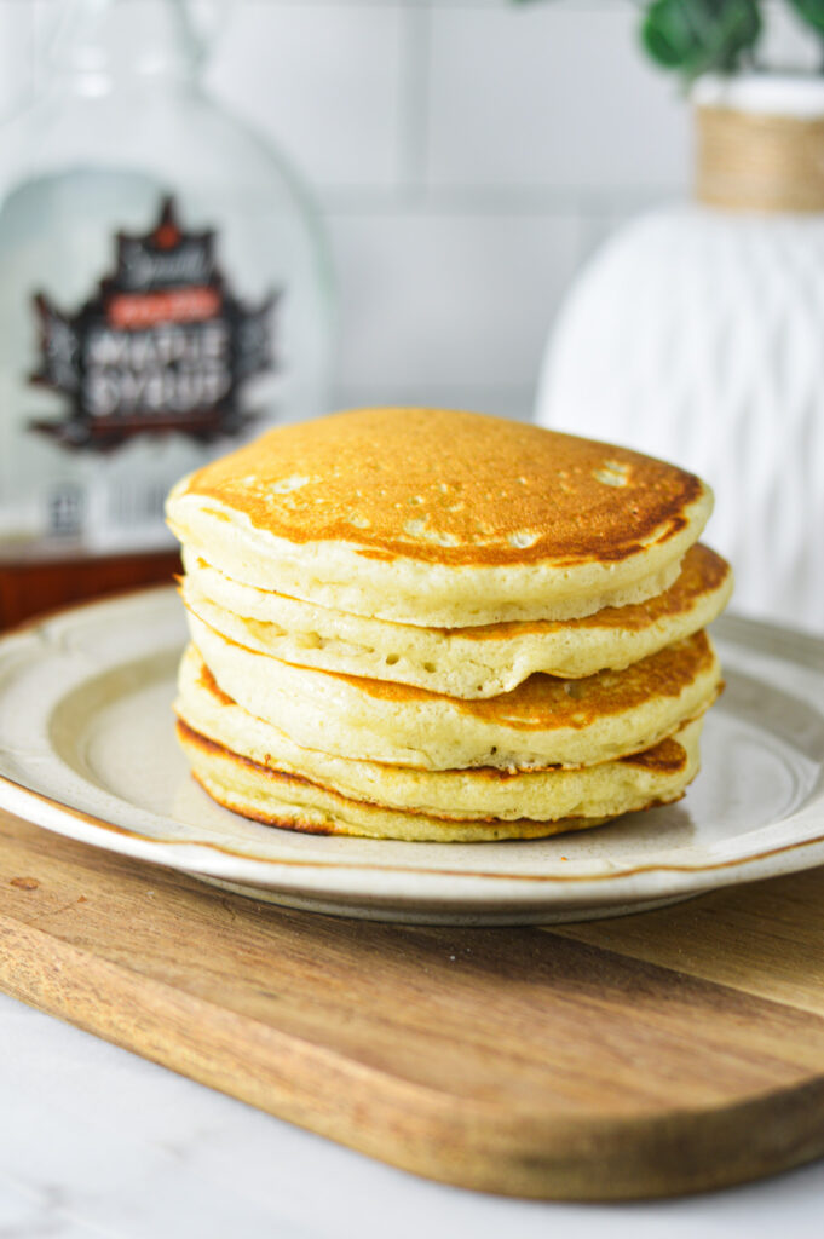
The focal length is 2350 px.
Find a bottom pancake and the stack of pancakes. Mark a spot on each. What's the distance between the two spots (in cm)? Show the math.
Bottom pancake: at (430, 827), depth ~ 47.5 cm
Stack of pancakes: at (445, 627), depth ~ 46.4 cm
Difference across the image ~ 4.0 cm
Depth difference = 47.5 - 46.4 = 1.1 cm
Straight-line distance = sqrt(difference across the image**2 + depth difference**2) = sqrt(4.0**2 + 1.1**2) = 4.1 cm
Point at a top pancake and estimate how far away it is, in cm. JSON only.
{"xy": [443, 517], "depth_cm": 47.3}
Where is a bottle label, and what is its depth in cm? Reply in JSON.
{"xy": [155, 346], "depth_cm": 66.7}
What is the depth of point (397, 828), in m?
0.475
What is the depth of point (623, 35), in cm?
87.0
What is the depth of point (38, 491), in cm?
66.6
